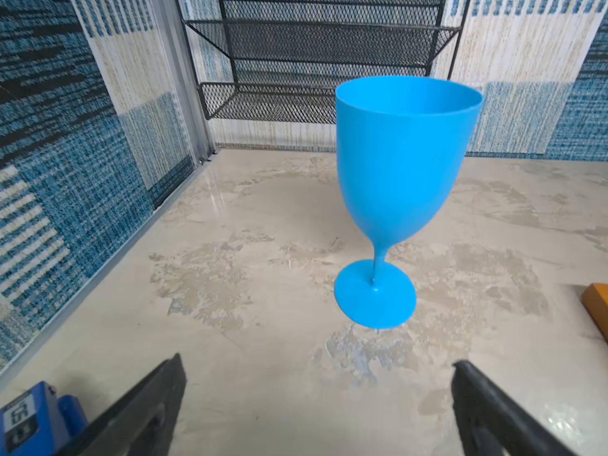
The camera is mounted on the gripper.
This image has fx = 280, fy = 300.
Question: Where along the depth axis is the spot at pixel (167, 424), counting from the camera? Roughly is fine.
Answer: 0.09 metres.

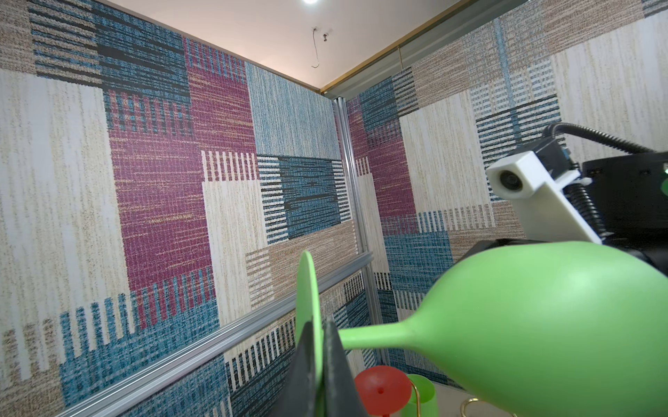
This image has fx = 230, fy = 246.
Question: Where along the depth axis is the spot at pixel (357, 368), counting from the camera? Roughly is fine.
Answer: 0.80 metres.

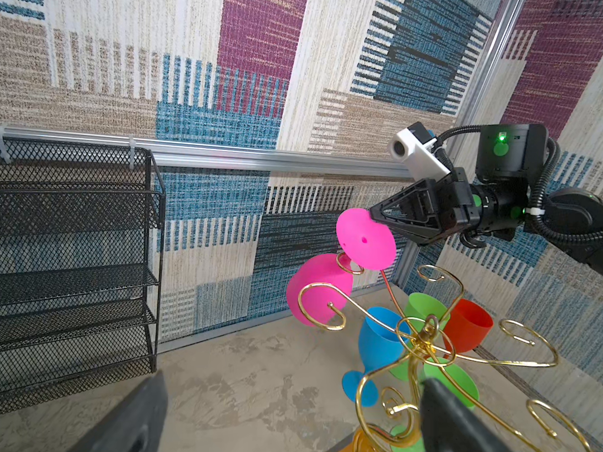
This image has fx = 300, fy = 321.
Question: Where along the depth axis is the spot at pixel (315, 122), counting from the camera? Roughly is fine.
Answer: 0.60 metres.

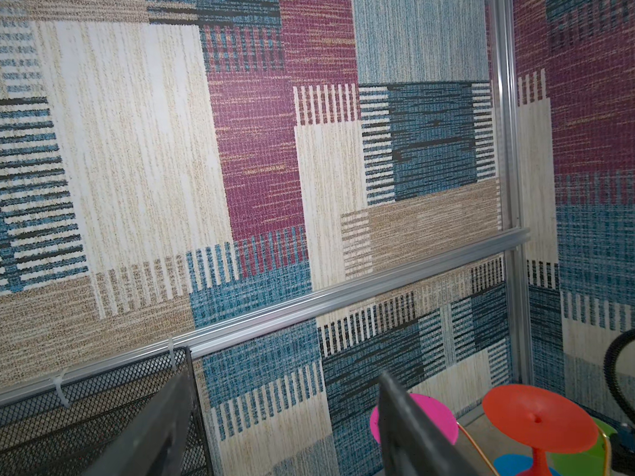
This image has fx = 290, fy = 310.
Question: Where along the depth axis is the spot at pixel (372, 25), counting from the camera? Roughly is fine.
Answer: 0.54 metres.

